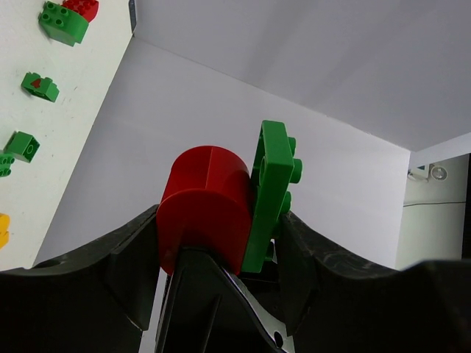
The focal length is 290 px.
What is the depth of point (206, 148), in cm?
13.5
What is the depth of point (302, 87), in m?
0.822
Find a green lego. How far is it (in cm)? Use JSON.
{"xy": [275, 169], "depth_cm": 10.5}
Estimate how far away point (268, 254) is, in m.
0.132
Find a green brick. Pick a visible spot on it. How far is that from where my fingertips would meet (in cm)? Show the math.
Where the fingertips would meet: at (219, 211), depth ≈ 14.9 cm
Green brick: at (23, 146), depth ≈ 38.9 cm
Forward = object depth - fingertip depth = 38.9 - 14.9 = 24.0 cm
Right of the fingertips ≈ -27.5 cm
Down from the fingertips ≈ -6.1 cm
Straight-line distance = √(forward² + right² + down²) = √(24.0² + (-27.5)² + (-6.1)²) = 37.0 cm
